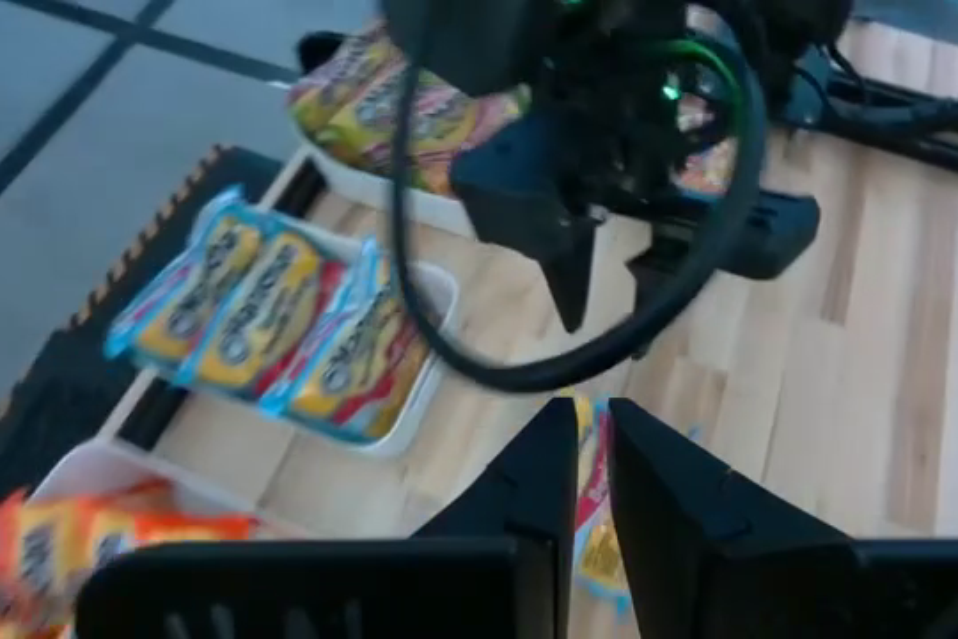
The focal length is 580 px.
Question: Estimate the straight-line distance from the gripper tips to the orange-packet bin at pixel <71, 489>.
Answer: Looks like 38.8 centimeters.

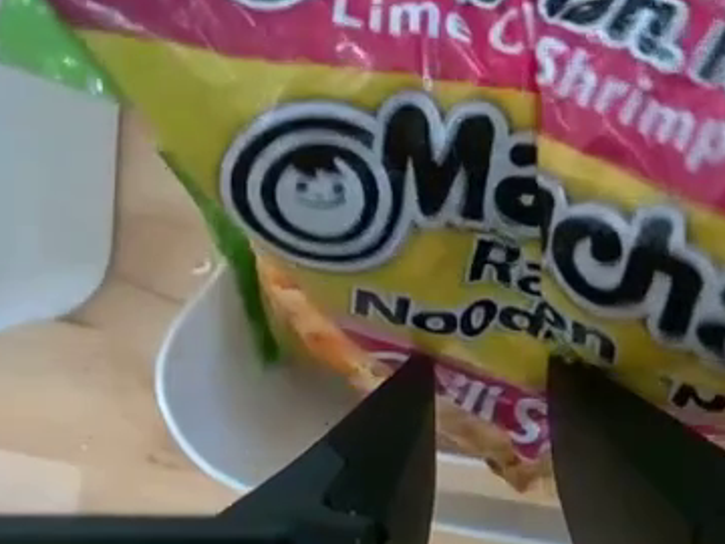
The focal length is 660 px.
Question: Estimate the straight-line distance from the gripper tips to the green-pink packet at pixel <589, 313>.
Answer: Looks like 3.1 centimeters.

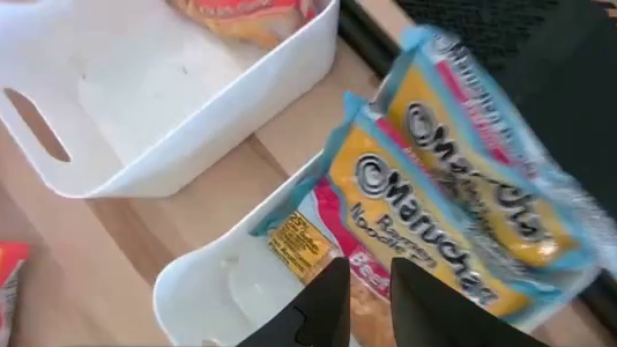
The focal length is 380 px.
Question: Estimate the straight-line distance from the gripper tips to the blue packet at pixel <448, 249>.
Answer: Looks like 8.4 centimeters.

